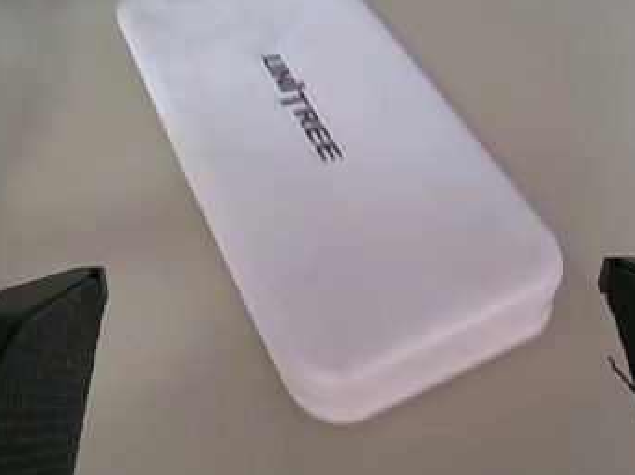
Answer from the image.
closer: the spot at (32,429) or the spot at (437,392): The spot at (32,429).
closer: the spot at (289,135) or the spot at (10,468): The spot at (10,468).
closer: the spot at (352,165) or the spot at (34,464): The spot at (34,464).
the spot at (24,311) depth from viewpoint: 75 mm.
point-to-point distance the spot at (32,429)–the spot at (24,311): 12 mm.
